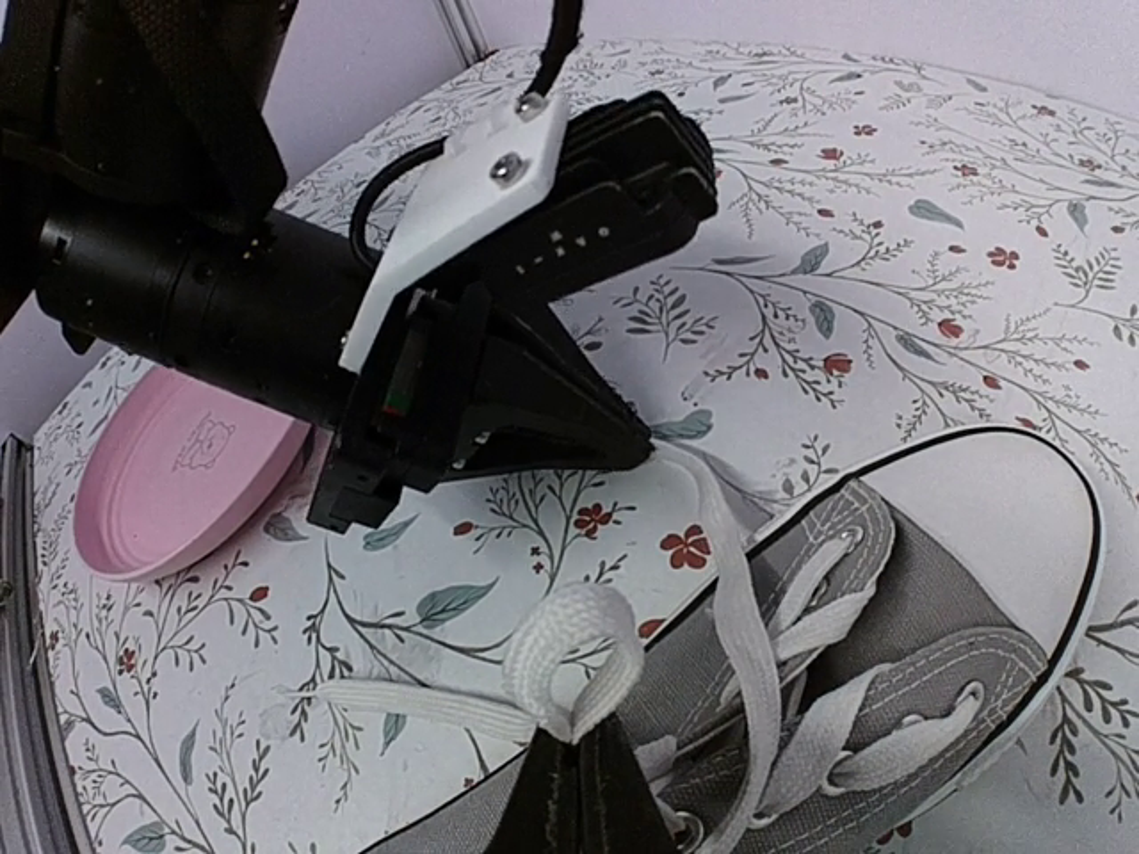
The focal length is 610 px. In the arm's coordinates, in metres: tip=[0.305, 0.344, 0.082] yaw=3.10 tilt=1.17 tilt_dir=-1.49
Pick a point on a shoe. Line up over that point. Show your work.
Shoe: at (860, 662)
Going straight down, the gripper lands at: (656, 780)
Error right in the picture ~ 0.053 m
Error up in the picture ~ 0.011 m
Picture right, in the arm's axes = (cos(yaw), sin(yaw)) = (cos(3.10), sin(3.10)) = (-0.999, 0.042)
Picture up, in the arm's axes = (-sin(yaw), cos(yaw)) = (-0.042, -0.999)
Move = error right * picture right + error up * picture up = 0.053 * (-0.999, 0.042) + 0.011 * (-0.042, -0.999) = (-0.053, -0.009) m
Target = tip + move = (0.305, 0.344) + (-0.053, -0.009) = (0.252, 0.335) m
Length of the move = sqrt((-0.053)**2 + (-0.009)**2) = 0.054 m
Lined up before moving (within 0.02 m)? 0.054 >= 0.02, so no
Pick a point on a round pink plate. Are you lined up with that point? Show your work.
Round pink plate: at (187, 461)
Going straight down, the gripper lands at: (656, 780)
Error right in the picture ~ -0.250 m
Error up in the picture ~ 0.161 m
Picture right, in the arm's axes = (cos(yaw), sin(yaw)) = (cos(3.10), sin(3.10)) = (-0.999, 0.042)
Picture up, in the arm's axes = (-sin(yaw), cos(yaw)) = (-0.042, -0.999)
Move = error right * picture right + error up * picture up = -0.250 * (-0.999, 0.042) + 0.161 * (-0.042, -0.999) = (0.243, -0.171) m
Target = tip + move = (0.305, 0.344) + (0.243, -0.171) = (0.548, 0.173) m
Length of the move = sqrt(0.243**2 + (-0.171)**2) = 0.297 m
Lined up (within 0.02 m)? 0.297 >= 0.02, so no
